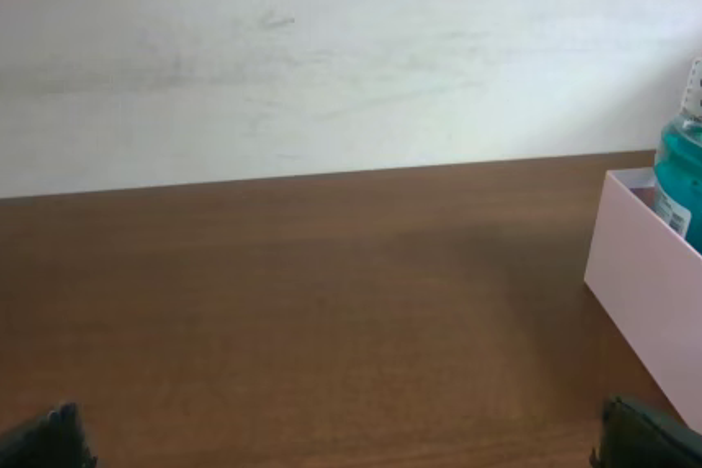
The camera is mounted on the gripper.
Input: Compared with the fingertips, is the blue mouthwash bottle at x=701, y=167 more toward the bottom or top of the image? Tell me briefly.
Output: The blue mouthwash bottle at x=701, y=167 is nearer the top of the image than the fingertips.
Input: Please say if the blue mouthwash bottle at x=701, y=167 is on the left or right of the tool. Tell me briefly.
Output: Hmm, right.
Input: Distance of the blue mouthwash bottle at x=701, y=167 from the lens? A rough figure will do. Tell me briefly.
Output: Roughly 12 in from the viewpoint.
